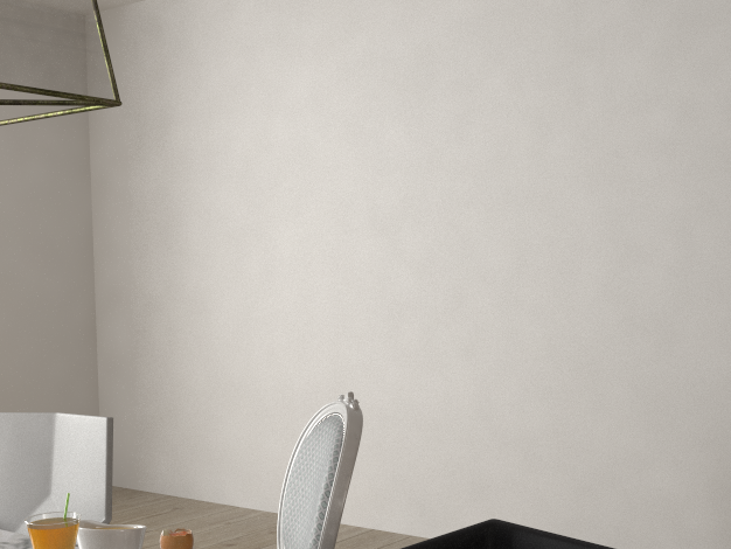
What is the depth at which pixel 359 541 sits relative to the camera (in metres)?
4.06

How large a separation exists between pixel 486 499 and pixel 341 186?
141 cm

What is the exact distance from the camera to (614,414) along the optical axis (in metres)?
3.58

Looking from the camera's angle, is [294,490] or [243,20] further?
[243,20]

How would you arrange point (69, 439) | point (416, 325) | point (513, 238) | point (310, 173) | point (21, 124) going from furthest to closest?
point (21, 124)
point (310, 173)
point (416, 325)
point (513, 238)
point (69, 439)

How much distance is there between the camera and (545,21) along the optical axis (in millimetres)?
3743

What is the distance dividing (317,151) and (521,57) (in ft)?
3.33

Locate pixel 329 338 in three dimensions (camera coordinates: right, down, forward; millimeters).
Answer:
(-150, 270, 4384)

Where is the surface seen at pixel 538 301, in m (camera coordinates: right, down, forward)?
(0.63, 0.10, 3.77)

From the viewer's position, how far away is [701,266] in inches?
134

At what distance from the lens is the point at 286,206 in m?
4.52

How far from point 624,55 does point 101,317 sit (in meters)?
2.99

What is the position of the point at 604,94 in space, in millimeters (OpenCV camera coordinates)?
(827, -623, 3604)

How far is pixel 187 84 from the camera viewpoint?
4.89m

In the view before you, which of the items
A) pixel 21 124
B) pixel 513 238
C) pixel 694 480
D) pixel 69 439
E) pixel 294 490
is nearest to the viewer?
pixel 294 490

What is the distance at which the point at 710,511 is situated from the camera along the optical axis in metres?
3.37

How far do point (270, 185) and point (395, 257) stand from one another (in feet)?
2.45

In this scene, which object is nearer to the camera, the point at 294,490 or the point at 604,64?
the point at 294,490

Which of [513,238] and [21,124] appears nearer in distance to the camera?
[513,238]

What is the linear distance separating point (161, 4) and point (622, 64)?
238 cm

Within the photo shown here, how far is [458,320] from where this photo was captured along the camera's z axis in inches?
157

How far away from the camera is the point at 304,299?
4468 millimetres

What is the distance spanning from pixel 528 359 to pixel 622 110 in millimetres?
947
